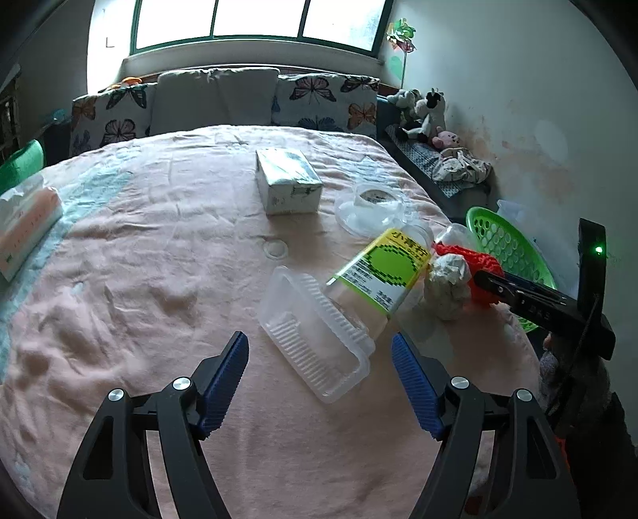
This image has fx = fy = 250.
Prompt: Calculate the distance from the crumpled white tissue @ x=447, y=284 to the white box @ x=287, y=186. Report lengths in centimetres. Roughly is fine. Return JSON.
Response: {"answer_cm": 19}

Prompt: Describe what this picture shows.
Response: Two black gripper fingers with blue pads reach over a pink cloth-covered surface holding clear plastic containers, a small box and a crumpled white item, with cushions, soft toys and a window behind.

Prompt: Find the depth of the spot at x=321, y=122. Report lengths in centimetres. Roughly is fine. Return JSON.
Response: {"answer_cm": 102}

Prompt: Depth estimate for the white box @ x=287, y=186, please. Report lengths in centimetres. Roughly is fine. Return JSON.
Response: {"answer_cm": 25}

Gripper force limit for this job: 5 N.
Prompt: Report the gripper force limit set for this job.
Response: The gripper force limit is 5 N.

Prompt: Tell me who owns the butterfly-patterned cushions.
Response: The photo can't tell me who owns the cushions.

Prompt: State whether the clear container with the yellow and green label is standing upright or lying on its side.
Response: It is lying on its side.

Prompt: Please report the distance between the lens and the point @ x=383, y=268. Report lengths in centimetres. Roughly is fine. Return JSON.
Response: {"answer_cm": 19}

